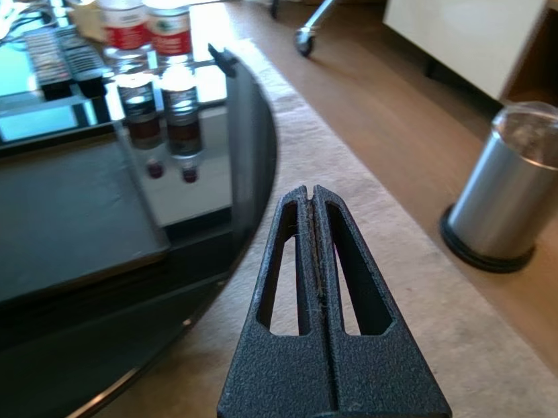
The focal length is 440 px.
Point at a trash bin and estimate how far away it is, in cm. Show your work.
Position in the image: (544, 148)
Edge pixels: (480, 157), (554, 213)
Apparent span = √((554 - 480)² + (213 - 157)²) = 93 px
Physical span ≈ 18.4 cm
Distance from the camera = focal length × physical span / apparent span = 440 × 18.4 / 93 = 87.1 cm
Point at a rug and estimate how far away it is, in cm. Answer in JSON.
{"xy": [518, 411], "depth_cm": 80.2}
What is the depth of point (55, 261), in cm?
43.8
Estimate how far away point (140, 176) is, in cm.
54.4
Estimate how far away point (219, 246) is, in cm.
47.3
